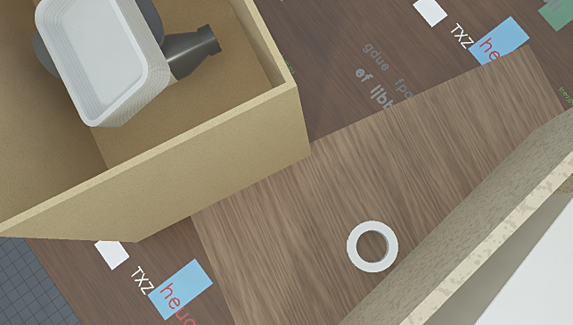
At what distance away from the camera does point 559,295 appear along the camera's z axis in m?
0.374

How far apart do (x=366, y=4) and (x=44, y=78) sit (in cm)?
33.2

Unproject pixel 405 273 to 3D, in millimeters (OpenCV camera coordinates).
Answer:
(99, 93, 412)

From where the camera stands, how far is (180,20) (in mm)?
557

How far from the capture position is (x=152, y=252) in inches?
20.46

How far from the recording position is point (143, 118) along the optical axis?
21.31 inches

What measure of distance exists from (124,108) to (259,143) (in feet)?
0.344

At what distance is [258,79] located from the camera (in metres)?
0.538

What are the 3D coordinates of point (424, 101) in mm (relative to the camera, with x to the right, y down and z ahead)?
(145, -64, 521)

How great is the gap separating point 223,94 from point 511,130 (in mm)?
303

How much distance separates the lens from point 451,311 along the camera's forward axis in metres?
0.412

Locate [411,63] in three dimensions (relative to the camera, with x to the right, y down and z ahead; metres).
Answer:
(0.133, -0.105, 0.530)

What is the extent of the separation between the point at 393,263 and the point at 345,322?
80mm

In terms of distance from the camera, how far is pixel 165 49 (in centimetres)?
50.4

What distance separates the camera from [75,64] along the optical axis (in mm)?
423

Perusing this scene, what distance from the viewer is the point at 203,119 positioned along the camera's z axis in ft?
1.756
